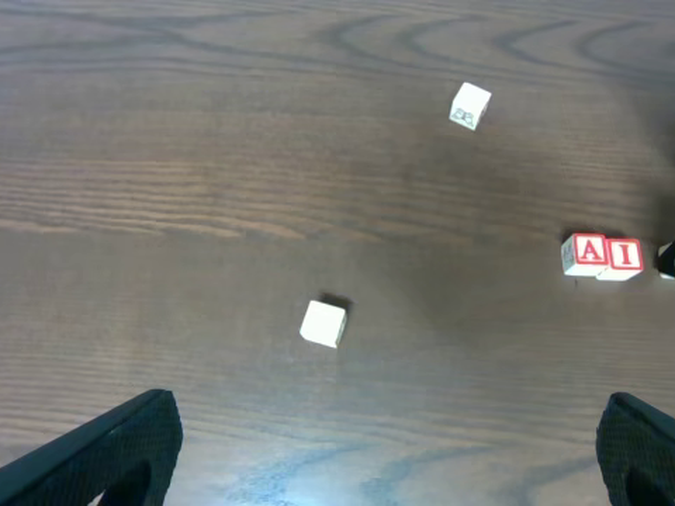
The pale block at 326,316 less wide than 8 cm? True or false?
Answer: True
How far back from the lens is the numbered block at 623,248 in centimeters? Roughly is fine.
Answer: Approximately 41 cm
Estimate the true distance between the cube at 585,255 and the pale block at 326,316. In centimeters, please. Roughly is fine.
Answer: Approximately 23 cm
